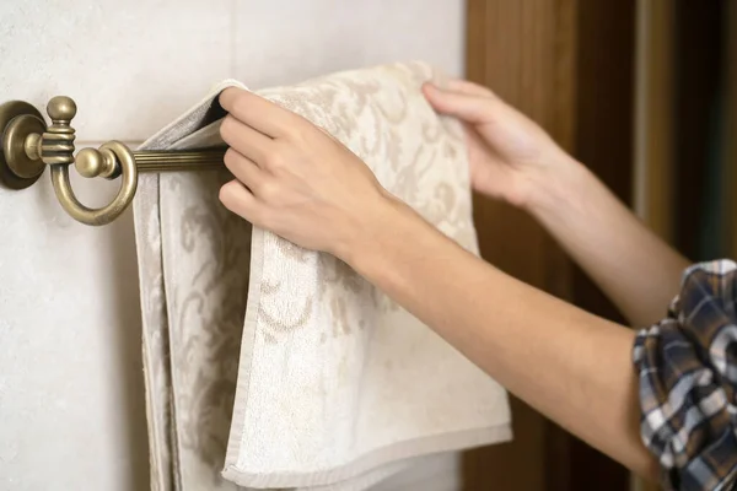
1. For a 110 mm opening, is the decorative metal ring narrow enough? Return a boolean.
true
